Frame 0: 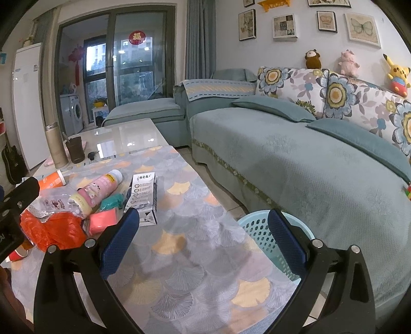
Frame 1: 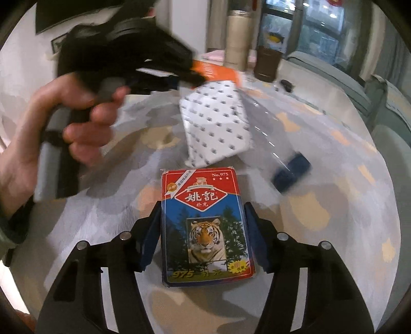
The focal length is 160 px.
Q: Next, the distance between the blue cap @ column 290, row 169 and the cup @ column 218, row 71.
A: 20.5 centimeters
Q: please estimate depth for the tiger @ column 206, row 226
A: 10.0 centimeters
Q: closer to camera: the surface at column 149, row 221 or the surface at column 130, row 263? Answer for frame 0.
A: the surface at column 130, row 263
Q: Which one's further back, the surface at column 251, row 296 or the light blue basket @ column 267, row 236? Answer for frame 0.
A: the light blue basket @ column 267, row 236
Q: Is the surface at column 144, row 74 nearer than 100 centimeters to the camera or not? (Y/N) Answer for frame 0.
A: N
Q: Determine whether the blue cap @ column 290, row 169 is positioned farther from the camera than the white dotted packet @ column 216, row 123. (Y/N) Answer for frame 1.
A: N
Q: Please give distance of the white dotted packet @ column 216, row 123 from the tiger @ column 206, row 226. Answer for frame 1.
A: 9.3 centimeters
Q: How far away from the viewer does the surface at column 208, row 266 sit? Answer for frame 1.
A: 8.5 centimeters
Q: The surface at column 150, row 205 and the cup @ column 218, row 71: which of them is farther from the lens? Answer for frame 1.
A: the cup @ column 218, row 71
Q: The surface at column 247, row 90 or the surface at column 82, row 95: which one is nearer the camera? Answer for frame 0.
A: the surface at column 247, row 90
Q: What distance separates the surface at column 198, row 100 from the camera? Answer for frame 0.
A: 113.4 centimeters
